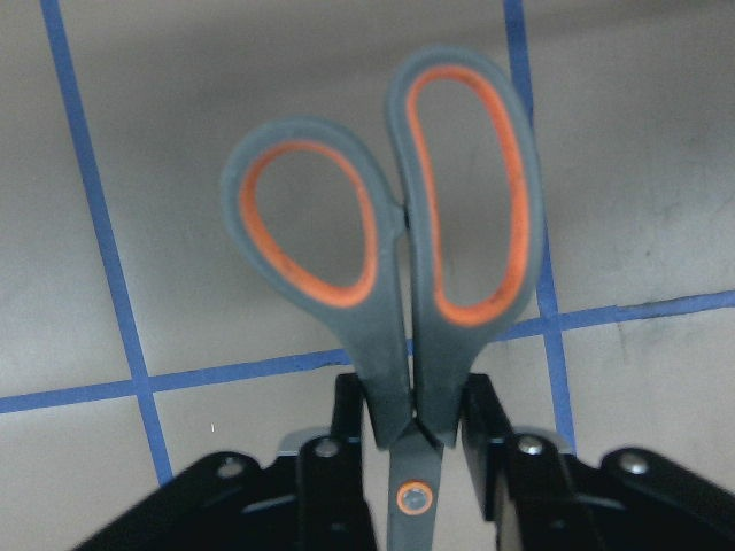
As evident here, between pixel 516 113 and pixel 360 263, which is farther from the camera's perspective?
pixel 360 263

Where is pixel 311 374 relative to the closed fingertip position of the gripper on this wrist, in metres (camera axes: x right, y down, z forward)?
(-0.050, 0.021, 0.157)

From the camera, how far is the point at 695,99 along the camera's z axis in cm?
28.4

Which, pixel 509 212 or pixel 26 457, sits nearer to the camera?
pixel 509 212

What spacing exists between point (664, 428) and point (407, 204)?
0.27 meters

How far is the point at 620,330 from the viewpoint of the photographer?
0.31 m

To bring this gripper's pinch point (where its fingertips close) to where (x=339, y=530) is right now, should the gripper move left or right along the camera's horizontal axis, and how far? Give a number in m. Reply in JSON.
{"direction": "left", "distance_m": 0.017}

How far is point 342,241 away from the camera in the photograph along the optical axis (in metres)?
0.30

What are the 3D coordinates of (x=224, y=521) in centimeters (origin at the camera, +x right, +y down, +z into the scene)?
(-2.7, 4.5, 9.7)

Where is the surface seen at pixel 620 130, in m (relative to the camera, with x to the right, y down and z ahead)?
(0.131, -0.077, 0.288)

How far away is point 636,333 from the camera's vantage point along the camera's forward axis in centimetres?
30.7

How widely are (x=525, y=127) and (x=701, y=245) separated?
204mm

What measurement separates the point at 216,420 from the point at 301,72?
0.21m

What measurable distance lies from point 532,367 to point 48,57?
0.32 metres

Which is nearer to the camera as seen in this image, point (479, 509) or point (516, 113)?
point (516, 113)

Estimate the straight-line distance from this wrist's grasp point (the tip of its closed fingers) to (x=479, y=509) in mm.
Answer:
205

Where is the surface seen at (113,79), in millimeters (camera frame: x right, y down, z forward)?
(-143, -106, 291)

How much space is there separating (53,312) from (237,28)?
195 millimetres

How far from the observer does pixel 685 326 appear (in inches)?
12.01

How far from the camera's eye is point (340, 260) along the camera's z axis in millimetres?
304

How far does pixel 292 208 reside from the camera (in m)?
0.30

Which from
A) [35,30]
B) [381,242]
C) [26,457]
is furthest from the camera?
[26,457]

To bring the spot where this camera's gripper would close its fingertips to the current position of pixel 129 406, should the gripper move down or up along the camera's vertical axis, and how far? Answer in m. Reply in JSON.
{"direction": "down", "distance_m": 0.041}

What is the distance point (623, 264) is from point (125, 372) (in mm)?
295

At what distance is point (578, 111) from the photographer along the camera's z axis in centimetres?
28.7

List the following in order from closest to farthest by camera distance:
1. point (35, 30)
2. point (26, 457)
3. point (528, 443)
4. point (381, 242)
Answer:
point (528, 443) < point (381, 242) < point (35, 30) < point (26, 457)

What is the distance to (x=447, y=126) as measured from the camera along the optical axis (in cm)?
29.0
